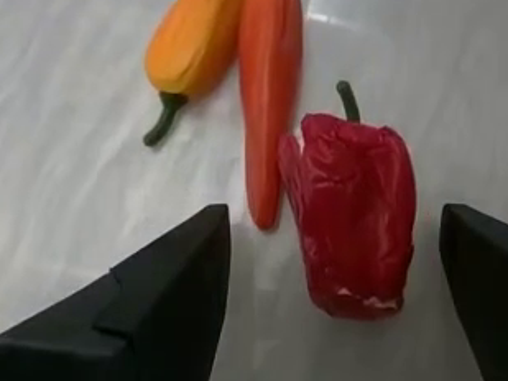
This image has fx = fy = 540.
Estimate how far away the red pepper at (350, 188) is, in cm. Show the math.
Physical size ≈ 3.6 cm
Opposite edges: (334, 117), (381, 316)
Apparent size = √((381 − 334)² + (316 − 117)²) = 204 px
Distance from the camera = focal length × physical size / apparent size = 540 × 3.6 / 204 = 9.5 cm
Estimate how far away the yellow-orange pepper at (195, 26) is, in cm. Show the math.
Physical size ≈ 1.7 cm
Opposite edges: (169, 11), (235, 51)
Apparent size = √((235 − 169)² + (51 − 11)²) = 77 px
Distance from the camera = focal length × physical size / apparent size = 540 × 1.7 / 77 = 11.9 cm
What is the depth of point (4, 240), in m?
0.118
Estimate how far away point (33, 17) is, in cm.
13.5
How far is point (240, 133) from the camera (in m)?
0.122
